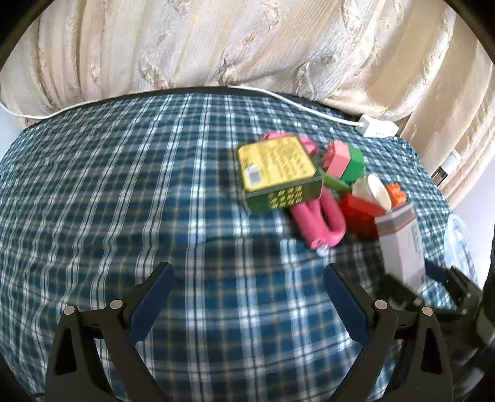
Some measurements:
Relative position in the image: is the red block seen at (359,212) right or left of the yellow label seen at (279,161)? right
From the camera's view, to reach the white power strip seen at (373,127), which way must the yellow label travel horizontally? right
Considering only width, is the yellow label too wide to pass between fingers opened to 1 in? yes
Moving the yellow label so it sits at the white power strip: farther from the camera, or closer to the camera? farther
